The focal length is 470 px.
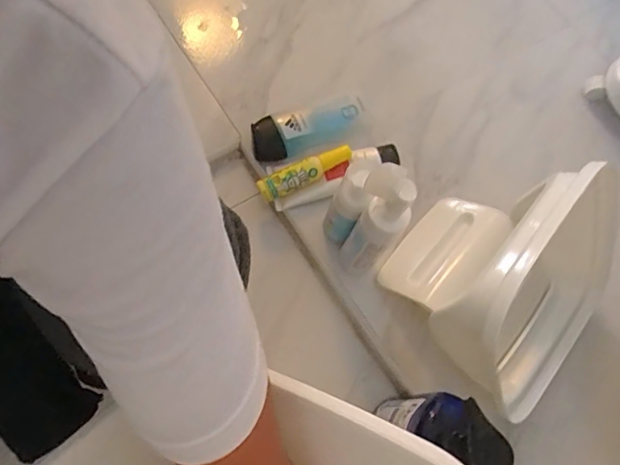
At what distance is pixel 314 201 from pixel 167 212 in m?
0.479

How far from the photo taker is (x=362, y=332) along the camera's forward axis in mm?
602

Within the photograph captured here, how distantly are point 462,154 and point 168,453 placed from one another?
0.651 meters

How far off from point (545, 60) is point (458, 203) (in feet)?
1.236

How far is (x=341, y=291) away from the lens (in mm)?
621

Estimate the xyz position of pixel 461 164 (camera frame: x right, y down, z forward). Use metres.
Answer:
(0.235, -0.107, 0.756)

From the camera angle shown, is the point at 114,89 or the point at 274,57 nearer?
the point at 114,89

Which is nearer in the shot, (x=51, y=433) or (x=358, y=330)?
(x=51, y=433)

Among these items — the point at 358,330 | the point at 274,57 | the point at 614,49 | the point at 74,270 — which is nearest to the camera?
the point at 74,270

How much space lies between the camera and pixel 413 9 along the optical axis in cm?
76.5

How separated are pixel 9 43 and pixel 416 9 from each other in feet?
2.499

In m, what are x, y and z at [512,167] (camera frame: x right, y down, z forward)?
(0.297, -0.096, 0.719)

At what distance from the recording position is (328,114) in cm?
66.3

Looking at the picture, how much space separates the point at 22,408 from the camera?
0.322 m

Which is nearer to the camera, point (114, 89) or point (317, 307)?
point (114, 89)

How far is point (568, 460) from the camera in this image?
599 millimetres

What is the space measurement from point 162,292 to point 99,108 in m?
0.071

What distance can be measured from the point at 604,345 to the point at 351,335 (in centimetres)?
32.9

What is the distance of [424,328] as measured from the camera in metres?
0.560

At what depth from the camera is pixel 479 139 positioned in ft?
2.421

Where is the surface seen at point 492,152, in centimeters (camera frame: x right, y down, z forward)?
(27.3, -12.1, 73.0)

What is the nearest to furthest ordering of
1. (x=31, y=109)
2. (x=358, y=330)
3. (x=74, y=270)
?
(x=31, y=109) → (x=74, y=270) → (x=358, y=330)

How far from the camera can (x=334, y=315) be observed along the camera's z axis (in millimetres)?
621
